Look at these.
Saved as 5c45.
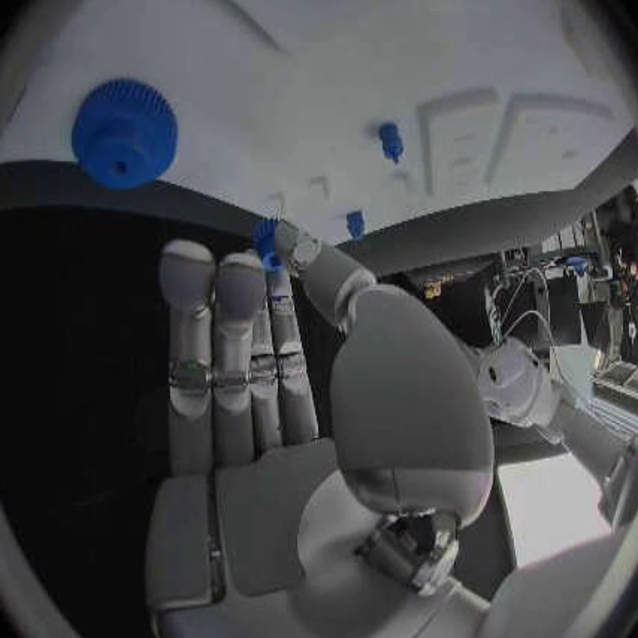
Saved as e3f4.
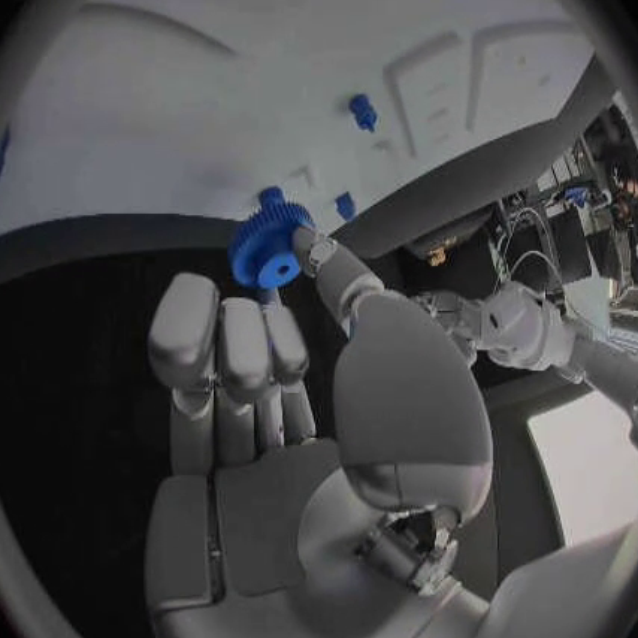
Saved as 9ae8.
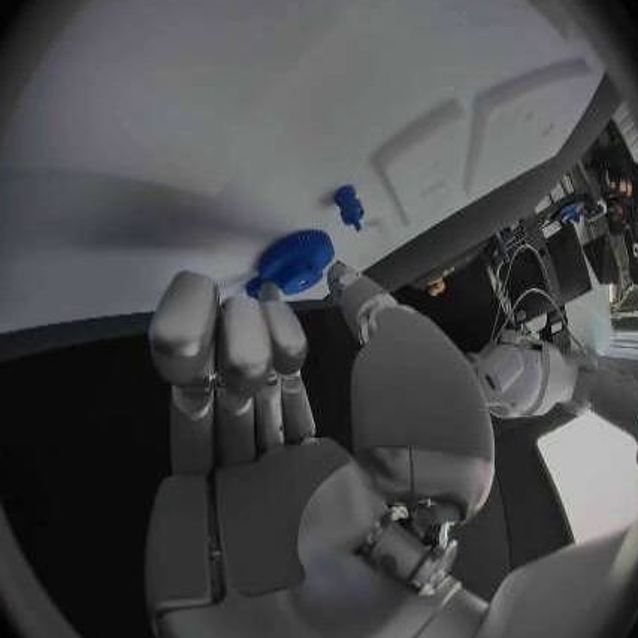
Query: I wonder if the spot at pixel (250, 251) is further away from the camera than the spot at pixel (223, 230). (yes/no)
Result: Yes.
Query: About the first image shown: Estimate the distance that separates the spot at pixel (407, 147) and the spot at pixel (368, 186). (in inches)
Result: Approximately 2.0 inches.
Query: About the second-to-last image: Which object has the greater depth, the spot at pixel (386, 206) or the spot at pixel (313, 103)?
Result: The spot at pixel (386, 206) sits farther back.
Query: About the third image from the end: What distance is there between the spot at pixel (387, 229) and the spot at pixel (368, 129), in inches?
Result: Around 7.9 inches.
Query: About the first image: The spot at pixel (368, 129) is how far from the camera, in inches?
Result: 4.2 inches or so.
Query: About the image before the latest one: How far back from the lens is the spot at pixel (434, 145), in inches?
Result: The camera is 6.1 inches from the spot at pixel (434, 145).
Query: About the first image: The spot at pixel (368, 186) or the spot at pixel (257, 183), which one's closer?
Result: The spot at pixel (257, 183).
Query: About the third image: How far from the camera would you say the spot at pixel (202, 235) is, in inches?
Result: It's about 3.6 inches away.
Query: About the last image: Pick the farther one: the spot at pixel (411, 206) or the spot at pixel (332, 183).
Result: Farther: the spot at pixel (411, 206)
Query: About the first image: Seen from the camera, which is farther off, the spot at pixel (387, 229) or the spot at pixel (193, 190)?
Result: Farther: the spot at pixel (387, 229)
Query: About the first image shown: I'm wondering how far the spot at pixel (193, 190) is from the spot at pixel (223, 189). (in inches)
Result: Roughly 1.1 inches in a straight line.
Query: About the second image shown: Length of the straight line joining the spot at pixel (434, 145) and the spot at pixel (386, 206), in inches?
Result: Around 5.6 inches.
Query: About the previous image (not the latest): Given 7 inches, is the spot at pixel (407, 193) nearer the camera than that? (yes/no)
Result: No.
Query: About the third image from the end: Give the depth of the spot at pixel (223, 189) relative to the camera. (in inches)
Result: I'd estimate 5.5 inches.
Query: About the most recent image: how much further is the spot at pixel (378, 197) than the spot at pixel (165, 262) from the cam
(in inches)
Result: Approximately 1.4 inches.
